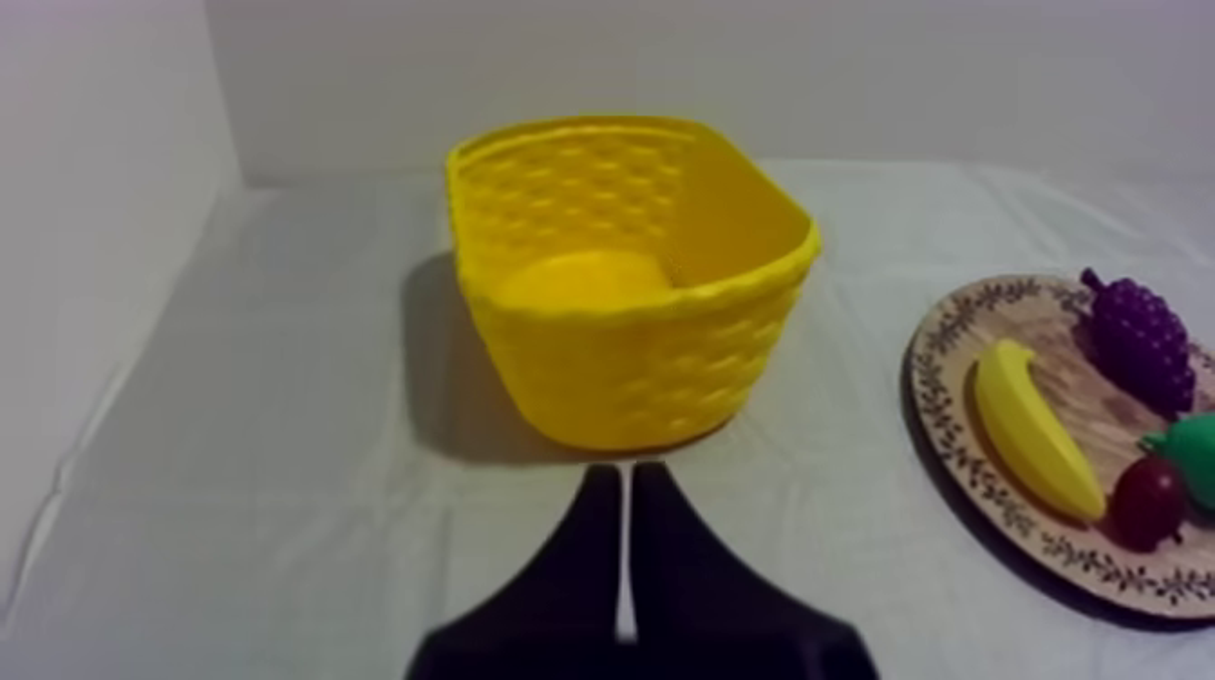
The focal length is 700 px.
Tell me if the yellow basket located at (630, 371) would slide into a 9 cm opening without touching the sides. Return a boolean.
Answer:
false
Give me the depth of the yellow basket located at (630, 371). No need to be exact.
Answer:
Relative to the camera, the yellow basket located at (630, 371) sits at a depth of 34 cm.
